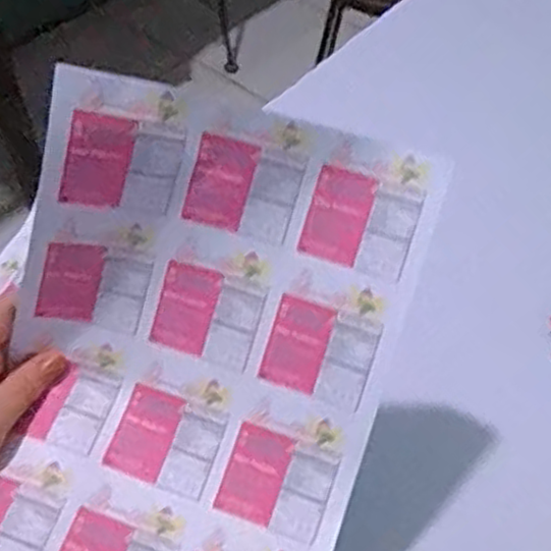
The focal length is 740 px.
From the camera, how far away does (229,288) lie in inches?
16.29

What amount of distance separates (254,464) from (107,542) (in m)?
0.09

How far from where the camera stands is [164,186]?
1.282 feet

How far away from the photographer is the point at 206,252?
0.41 metres

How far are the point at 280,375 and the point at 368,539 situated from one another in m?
0.14

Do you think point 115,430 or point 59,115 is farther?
point 115,430

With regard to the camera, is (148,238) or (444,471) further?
(444,471)

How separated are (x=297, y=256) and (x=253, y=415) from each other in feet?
0.30

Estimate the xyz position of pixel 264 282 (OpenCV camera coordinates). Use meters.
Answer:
(-0.006, 0.004, 0.412)

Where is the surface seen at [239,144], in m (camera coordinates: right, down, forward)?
(-0.019, -0.068, 0.388)

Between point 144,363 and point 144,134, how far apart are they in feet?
0.43

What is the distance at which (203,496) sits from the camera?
0.40 meters

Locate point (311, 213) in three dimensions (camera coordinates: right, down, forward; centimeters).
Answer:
(1.9, -3.3, 40.2)

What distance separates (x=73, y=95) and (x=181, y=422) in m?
0.18

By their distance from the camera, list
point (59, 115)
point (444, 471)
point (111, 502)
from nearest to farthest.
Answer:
point (59, 115) < point (111, 502) < point (444, 471)

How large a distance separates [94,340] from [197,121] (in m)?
0.14

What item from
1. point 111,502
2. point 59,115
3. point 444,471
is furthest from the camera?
point 444,471

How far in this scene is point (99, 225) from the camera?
15.43 inches

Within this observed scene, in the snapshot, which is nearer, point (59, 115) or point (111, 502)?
point (59, 115)

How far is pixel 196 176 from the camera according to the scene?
1.287ft

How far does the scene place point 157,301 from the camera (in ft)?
1.37

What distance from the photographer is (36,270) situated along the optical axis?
397 mm

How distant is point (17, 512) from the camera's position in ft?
1.26
